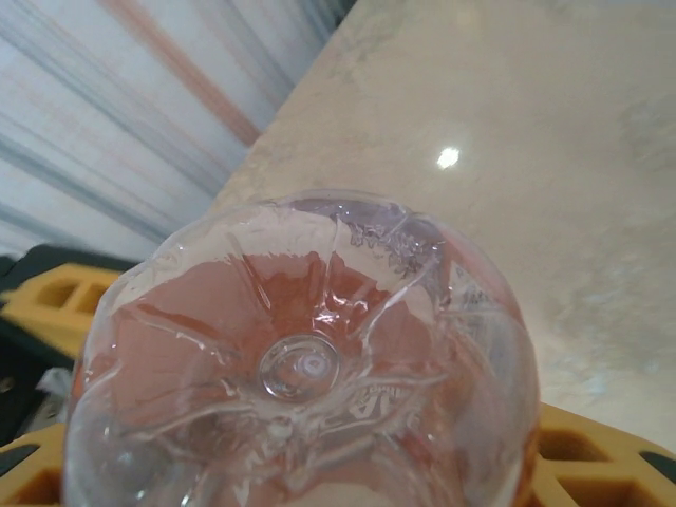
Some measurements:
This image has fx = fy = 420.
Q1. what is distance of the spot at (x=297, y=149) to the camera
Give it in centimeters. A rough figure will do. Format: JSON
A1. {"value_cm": 61}

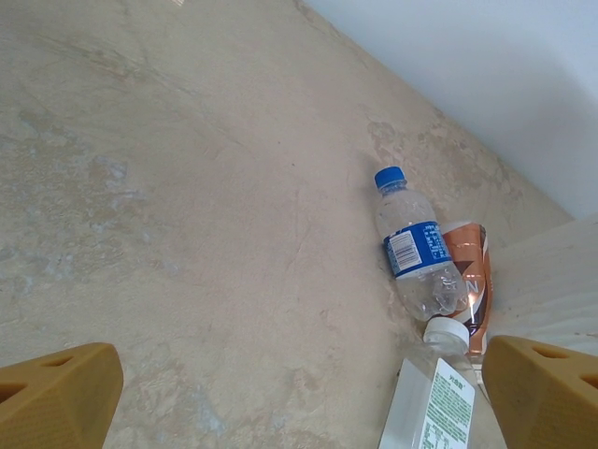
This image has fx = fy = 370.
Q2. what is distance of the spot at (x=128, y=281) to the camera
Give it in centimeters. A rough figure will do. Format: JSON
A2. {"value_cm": 23}

